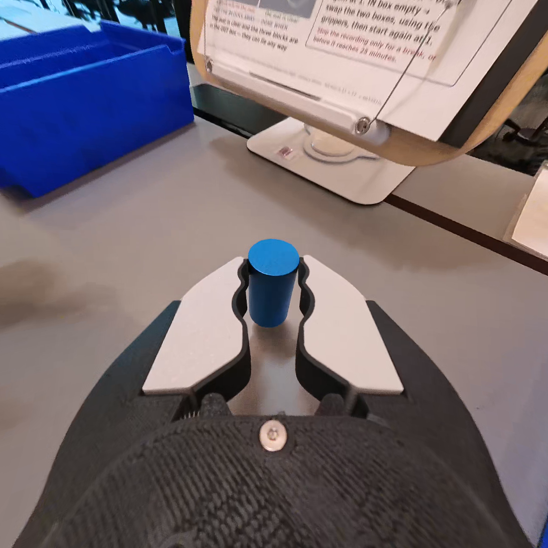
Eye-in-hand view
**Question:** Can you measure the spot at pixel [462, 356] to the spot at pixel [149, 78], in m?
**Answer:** 0.47

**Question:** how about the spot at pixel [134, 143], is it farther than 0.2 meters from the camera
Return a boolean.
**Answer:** true

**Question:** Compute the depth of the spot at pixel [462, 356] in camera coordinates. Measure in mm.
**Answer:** 182

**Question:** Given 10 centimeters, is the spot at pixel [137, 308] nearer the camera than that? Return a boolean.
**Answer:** false

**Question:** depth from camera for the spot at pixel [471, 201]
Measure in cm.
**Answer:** 29

